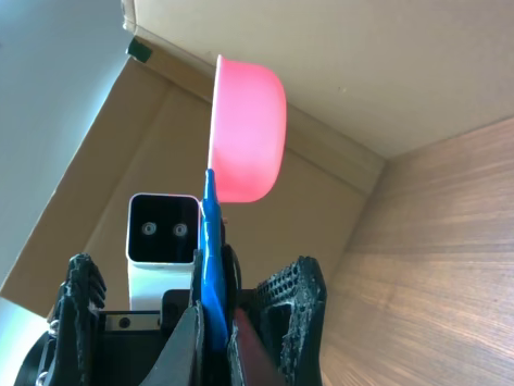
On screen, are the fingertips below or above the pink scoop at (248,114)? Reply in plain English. In the image, the fingertips are below the pink scoop at (248,114).
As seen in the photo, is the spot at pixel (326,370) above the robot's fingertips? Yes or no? No.
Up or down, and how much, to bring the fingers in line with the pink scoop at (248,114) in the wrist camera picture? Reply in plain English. Estimate: 4.1 centimeters up.
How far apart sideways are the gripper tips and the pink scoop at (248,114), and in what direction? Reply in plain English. Should be 1.2 centimeters right.
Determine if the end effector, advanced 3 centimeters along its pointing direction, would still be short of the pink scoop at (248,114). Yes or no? Yes
